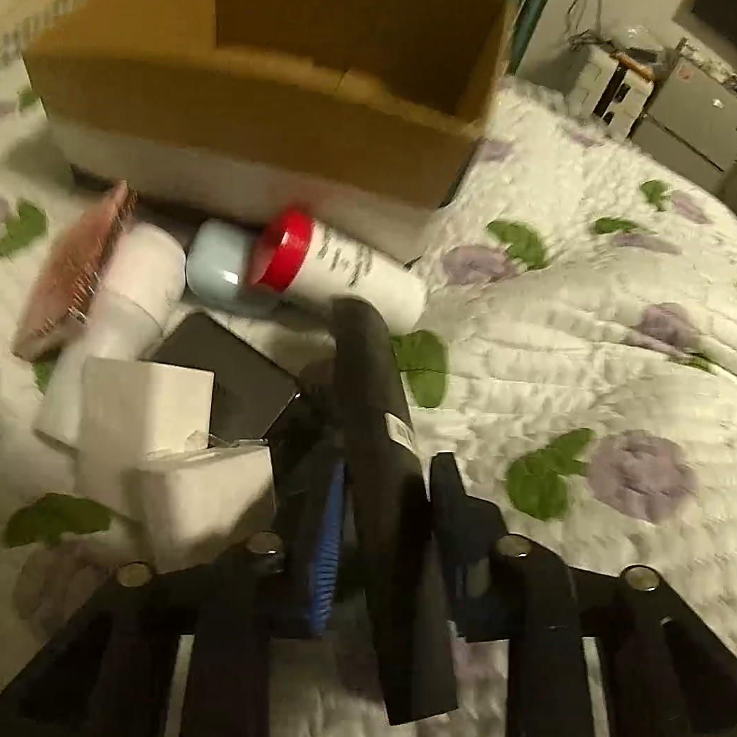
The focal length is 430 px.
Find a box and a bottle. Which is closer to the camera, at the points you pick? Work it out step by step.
Box: at (242, 77), depth ~ 11.8 cm
Bottle: at (301, 257), depth ~ 16.3 cm
Depths: 11.8 < 16.3
Answer: box
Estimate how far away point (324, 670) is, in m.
0.101
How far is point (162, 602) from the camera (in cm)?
6.1
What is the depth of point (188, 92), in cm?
12.4
